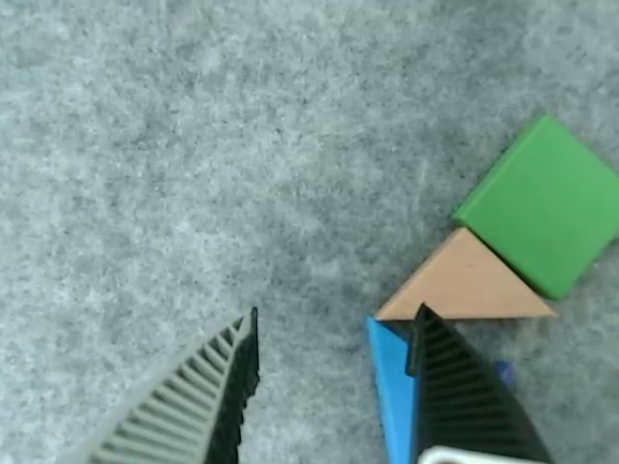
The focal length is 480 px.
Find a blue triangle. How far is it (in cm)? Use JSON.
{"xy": [389, 395], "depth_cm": 13.2}
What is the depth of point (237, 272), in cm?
13.7
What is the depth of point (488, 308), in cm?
12.8
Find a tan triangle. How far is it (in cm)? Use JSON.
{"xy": [466, 286], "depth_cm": 12.7}
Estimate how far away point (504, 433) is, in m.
0.084
